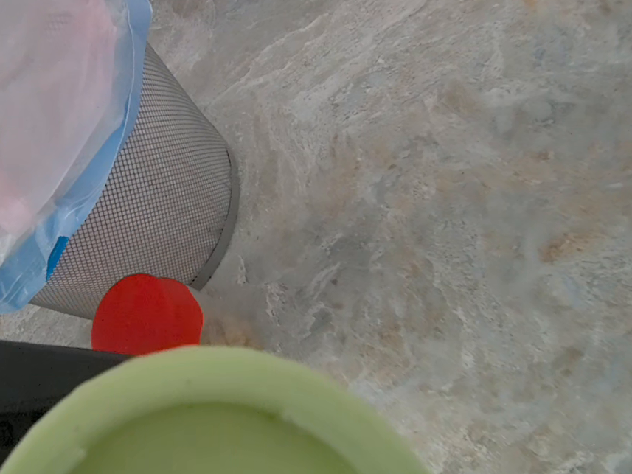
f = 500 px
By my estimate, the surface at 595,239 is 35 cm from the camera.
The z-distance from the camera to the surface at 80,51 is 24 cm.
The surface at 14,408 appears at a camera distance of 13 cm.
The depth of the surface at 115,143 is 26 cm.
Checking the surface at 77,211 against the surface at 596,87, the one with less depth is the surface at 77,211.
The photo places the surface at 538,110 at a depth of 39 cm.
